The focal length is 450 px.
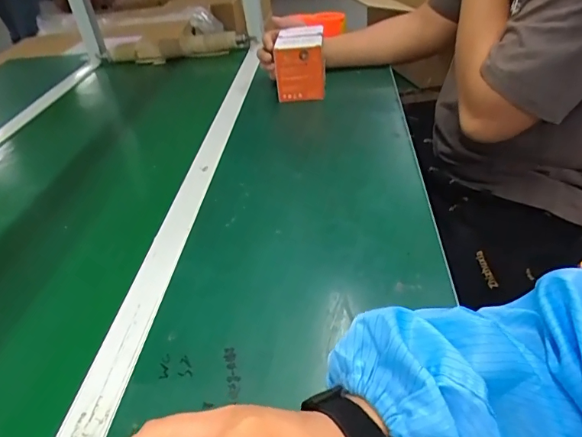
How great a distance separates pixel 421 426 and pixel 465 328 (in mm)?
70

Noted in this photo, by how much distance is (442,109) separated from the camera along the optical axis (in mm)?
836

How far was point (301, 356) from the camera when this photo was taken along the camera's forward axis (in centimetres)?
40.0

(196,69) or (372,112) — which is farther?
(196,69)

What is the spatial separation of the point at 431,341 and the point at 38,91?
1498mm

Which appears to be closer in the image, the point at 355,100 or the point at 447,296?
the point at 447,296

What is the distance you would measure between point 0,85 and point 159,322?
4.344 ft

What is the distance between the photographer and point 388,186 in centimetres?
61.0

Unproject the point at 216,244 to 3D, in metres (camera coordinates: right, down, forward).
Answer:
(-0.091, 0.032, 0.546)

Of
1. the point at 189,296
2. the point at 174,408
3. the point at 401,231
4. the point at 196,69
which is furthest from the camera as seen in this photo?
the point at 196,69

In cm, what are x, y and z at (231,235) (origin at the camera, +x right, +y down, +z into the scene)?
(-7.4, 2.1, 55.6)

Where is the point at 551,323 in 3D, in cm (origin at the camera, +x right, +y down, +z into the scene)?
(17.2, 6.9, 29.7)

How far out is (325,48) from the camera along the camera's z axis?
1.101 metres

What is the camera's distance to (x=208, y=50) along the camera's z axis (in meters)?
1.227

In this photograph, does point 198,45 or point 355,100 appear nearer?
point 355,100

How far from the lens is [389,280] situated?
459 millimetres

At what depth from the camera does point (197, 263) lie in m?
0.519

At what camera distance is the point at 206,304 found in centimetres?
46.6

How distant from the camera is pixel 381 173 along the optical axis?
2.084ft

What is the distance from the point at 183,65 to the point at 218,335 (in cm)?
91.5

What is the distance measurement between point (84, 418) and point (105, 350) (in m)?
0.070

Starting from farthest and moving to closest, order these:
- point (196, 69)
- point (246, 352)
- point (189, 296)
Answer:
1. point (196, 69)
2. point (189, 296)
3. point (246, 352)

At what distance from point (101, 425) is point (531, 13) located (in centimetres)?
64.0
